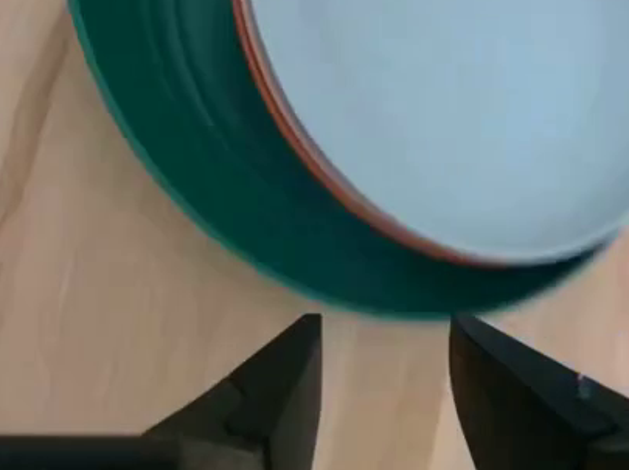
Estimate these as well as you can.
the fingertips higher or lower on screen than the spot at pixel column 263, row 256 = lower
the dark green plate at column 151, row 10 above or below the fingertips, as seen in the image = above
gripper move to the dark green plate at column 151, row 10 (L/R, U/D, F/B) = left by 70 mm, then up by 71 mm, then forward by 84 mm
